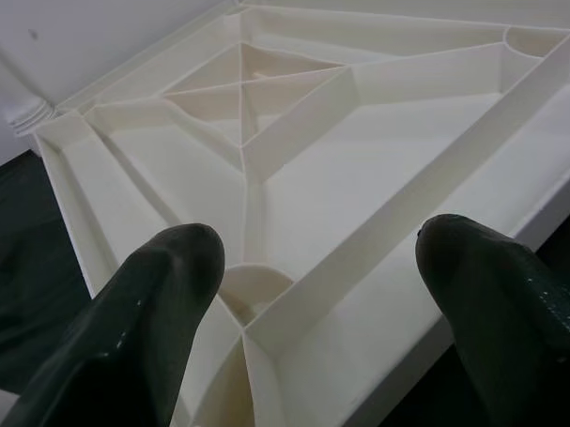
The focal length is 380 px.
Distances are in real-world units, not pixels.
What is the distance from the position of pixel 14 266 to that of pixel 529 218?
36.9 cm

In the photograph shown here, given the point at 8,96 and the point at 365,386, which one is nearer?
the point at 365,386

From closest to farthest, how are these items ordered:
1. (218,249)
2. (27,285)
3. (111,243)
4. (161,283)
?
(161,283), (218,249), (111,243), (27,285)

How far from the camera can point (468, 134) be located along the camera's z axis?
0.153 meters

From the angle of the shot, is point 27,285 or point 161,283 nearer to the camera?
point 161,283

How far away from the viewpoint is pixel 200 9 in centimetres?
42.3

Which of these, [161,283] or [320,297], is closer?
[161,283]

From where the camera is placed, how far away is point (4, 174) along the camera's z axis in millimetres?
422

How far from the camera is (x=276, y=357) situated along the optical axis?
0.411ft

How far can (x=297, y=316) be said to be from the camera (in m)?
0.128

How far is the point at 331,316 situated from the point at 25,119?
421 millimetres

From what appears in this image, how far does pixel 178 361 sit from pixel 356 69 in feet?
0.625

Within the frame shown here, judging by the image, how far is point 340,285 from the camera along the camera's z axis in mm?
134

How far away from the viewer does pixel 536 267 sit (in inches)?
2.65

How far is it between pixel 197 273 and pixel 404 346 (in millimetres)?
65

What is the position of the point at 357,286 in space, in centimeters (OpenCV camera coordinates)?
(2.5, 2.6, 13.5)

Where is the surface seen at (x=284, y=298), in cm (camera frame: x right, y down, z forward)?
(0.0, 2.8, 12.7)

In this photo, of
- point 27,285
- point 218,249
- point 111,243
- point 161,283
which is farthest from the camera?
point 27,285

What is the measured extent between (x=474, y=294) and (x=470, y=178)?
0.276ft

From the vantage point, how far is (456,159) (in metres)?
0.149

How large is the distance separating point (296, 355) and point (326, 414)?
0.022 metres

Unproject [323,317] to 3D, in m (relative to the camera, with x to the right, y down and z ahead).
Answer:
(0.013, 0.035, 0.131)

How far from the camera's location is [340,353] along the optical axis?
119mm
